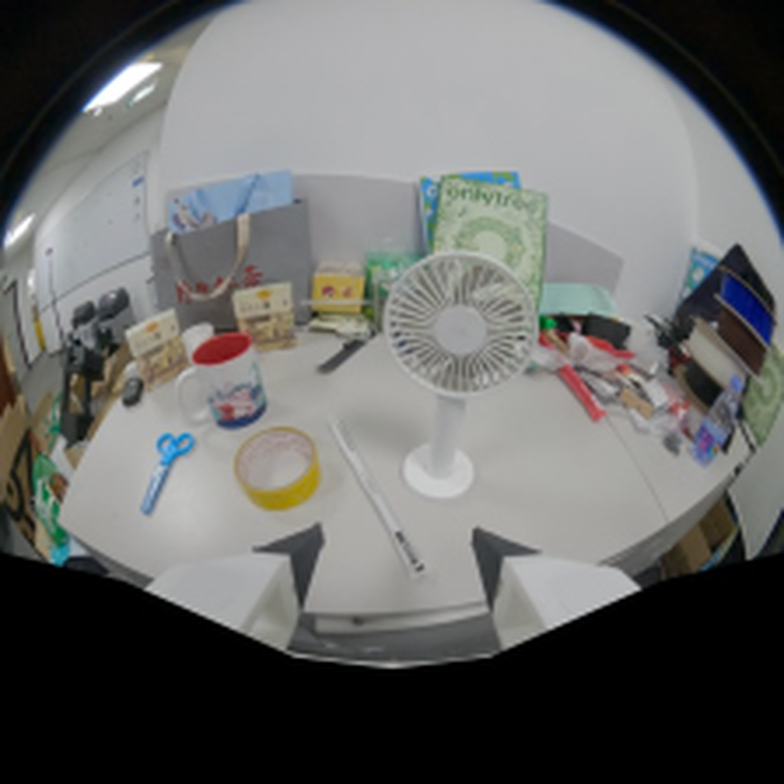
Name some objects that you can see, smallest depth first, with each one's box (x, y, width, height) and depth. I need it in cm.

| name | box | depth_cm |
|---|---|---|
| white desk fan | [385, 252, 154, 245] | 19.7 |
| white stick | [329, 416, 98, 162] | 23.2 |
| yellow tape roll | [234, 427, 84, 84] | 30.3 |
| blue scissors | [140, 434, 56, 80] | 30.3 |
| white mug | [175, 332, 91, 98] | 30.4 |
| yellow box | [126, 308, 52, 52] | 36.1 |
| beige small box | [126, 308, 63, 84] | 38.1 |
| gray paper bag | [150, 200, 165, 129] | 42.3 |
| white mug | [182, 322, 32, 38] | 43.0 |
| beige small box | [231, 284, 67, 66] | 45.4 |
| green book | [434, 175, 116, 133] | 46.1 |
| yellow box | [312, 270, 52, 45] | 53.7 |

